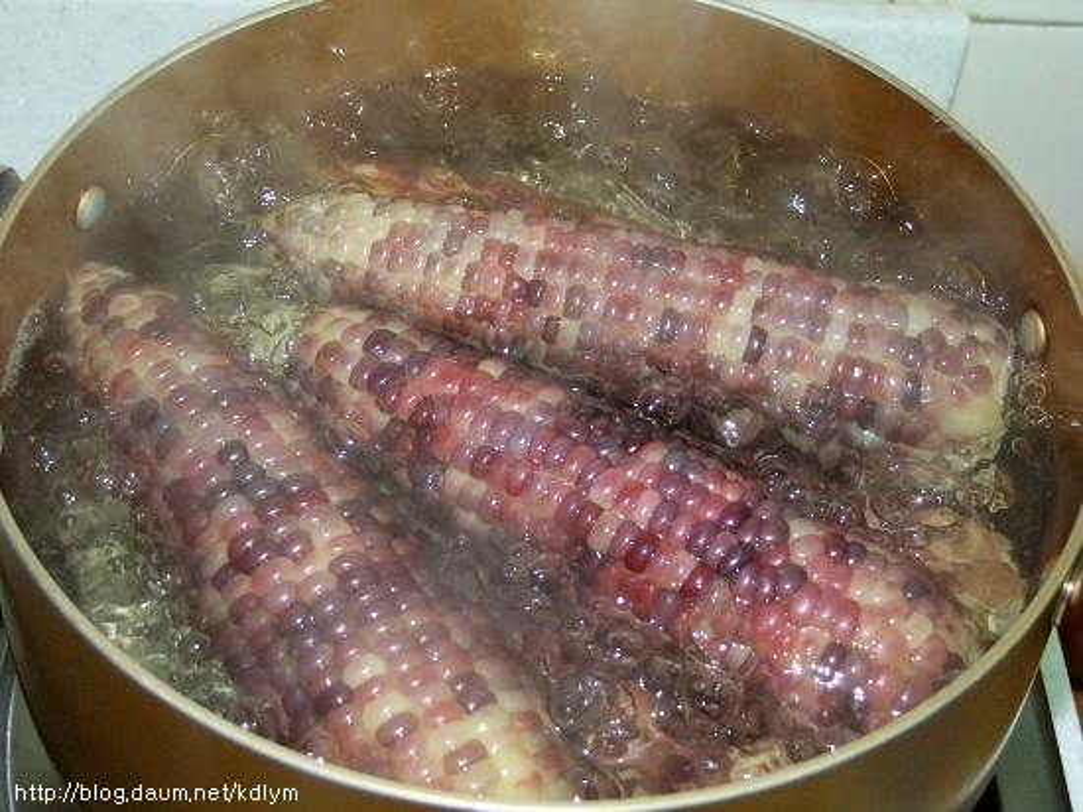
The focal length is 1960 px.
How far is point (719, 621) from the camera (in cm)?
39.7
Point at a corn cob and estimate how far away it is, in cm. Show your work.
Location: (666, 322)
Edges: (264, 227), (997, 399)
Span in pixels = sqrt((997 - 264)^2 + (399 - 227)^2) = 753 px
True span ≈ 17.0 cm
Distance = focal length * true span / span in pixels = 1960 * 17.0 / 753 = 44.2 cm
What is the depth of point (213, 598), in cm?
39.6
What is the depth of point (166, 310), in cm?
43.3
